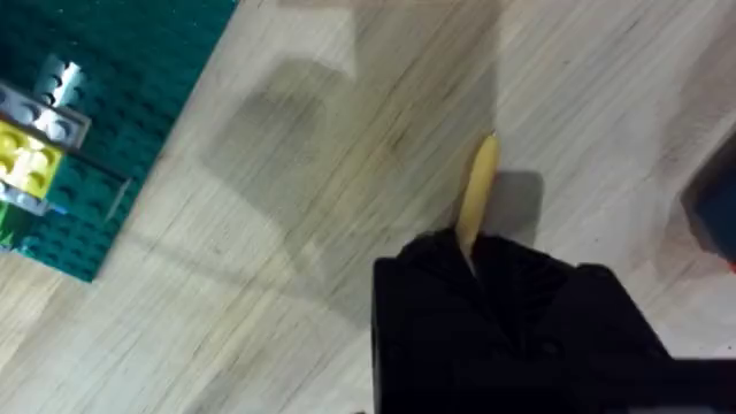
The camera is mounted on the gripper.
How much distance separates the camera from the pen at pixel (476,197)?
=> It's roughly 19.3 cm from the lens.
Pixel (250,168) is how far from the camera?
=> That's 18.5 cm.
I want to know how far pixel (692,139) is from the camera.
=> Pixel (692,139) sits about 19.4 cm away.
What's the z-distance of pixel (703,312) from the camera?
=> 24.0 cm, roughly.
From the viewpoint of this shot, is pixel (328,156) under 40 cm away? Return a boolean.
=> True
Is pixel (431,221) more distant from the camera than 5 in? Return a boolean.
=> True
